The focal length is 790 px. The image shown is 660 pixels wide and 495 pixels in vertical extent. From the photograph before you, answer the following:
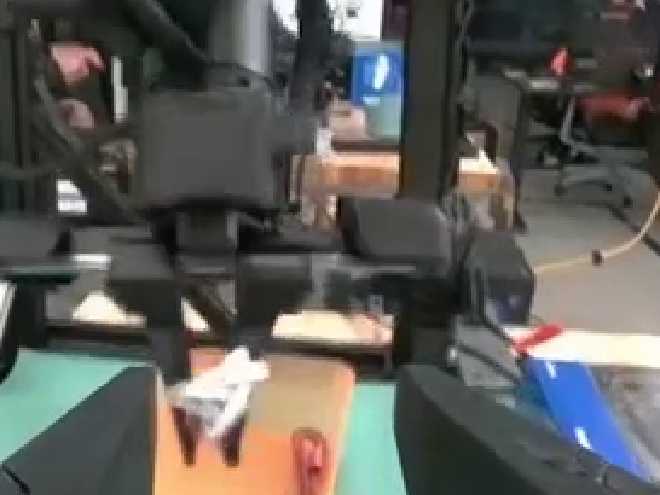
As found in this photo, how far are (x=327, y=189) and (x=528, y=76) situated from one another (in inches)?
98.09

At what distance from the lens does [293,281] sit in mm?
299

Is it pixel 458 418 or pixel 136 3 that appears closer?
pixel 458 418

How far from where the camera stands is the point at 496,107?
12.329 feet

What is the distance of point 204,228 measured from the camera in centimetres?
28.2

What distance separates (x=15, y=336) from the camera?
68.5cm

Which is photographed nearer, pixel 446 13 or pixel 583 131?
pixel 446 13

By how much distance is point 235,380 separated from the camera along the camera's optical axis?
0.954ft

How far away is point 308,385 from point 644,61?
3.478 meters

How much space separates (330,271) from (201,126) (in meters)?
0.080

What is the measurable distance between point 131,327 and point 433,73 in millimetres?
366

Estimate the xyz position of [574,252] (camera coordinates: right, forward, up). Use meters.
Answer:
(1.025, 3.523, -0.024)

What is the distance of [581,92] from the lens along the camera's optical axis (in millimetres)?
3709

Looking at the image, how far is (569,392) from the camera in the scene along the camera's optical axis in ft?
1.870

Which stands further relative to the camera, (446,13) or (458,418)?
(446,13)

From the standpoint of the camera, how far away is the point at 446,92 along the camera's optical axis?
603 mm

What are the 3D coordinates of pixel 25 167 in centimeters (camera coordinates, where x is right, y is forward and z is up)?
(-26.1, 64.9, 6.9)

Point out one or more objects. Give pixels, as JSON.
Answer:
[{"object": "red-pink cable", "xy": [310, 464]}]
